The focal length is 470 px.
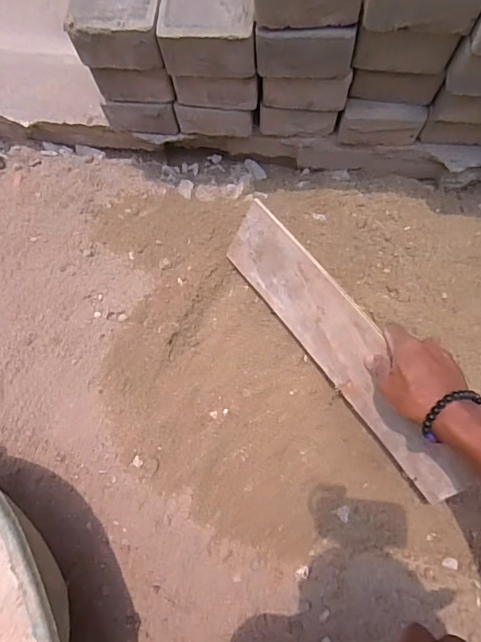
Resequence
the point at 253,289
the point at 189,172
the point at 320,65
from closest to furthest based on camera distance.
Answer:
the point at 320,65, the point at 253,289, the point at 189,172

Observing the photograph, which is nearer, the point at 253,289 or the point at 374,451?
the point at 374,451

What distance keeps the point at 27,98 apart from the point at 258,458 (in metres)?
0.638

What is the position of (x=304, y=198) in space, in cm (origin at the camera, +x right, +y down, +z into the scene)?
(9.4, -18.2, 71.3)

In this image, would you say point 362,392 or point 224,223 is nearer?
point 362,392

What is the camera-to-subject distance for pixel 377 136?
651mm

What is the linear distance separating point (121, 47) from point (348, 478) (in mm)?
567

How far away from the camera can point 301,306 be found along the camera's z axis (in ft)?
1.936

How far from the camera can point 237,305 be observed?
26.03 inches

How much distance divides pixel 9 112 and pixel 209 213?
1.151ft

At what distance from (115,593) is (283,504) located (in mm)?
224

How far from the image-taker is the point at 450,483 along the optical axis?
500 mm

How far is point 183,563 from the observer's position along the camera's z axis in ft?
1.830

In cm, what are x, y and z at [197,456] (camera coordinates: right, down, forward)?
(-5.5, 17.3, 59.2)

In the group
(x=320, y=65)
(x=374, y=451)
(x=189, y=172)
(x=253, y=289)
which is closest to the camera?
(x=320, y=65)

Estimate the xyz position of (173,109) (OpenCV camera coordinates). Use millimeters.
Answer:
(-91, -284, 635)

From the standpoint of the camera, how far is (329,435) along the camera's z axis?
0.595 metres

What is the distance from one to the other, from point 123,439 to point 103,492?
0.069m

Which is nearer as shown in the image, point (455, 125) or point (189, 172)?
point (455, 125)

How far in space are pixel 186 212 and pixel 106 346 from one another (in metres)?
0.237

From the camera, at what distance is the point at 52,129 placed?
28.37 inches

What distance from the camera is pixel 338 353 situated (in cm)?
56.7

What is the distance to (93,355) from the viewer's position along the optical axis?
0.653 metres
